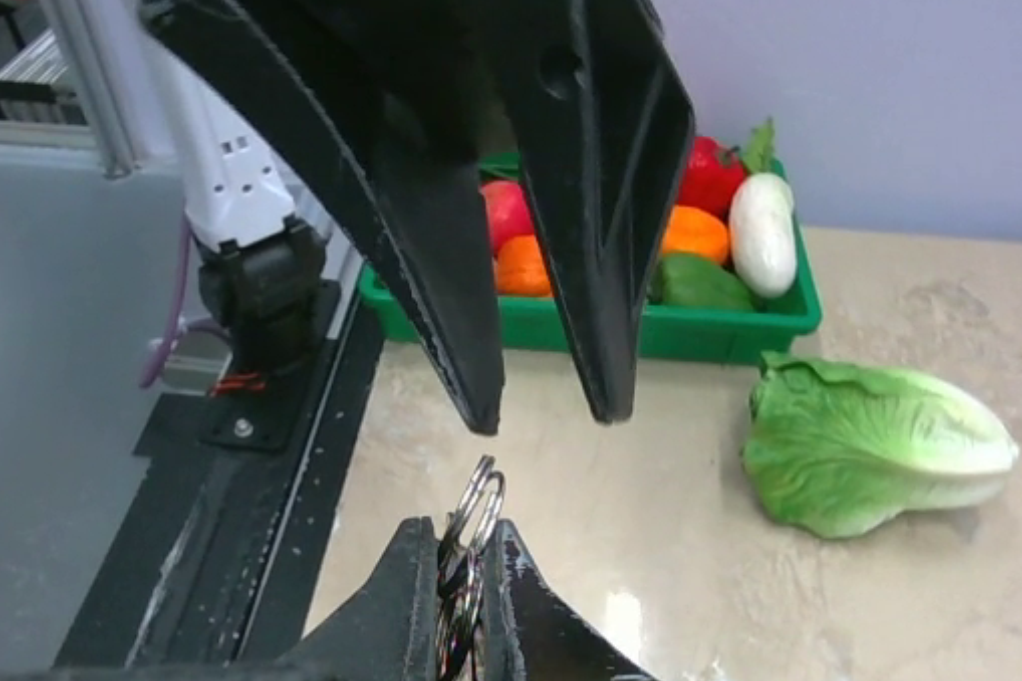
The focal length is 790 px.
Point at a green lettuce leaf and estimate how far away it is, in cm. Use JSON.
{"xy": [852, 446], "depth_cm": 52.5}
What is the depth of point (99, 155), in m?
0.842
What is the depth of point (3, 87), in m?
1.088
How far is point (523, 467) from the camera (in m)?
0.605
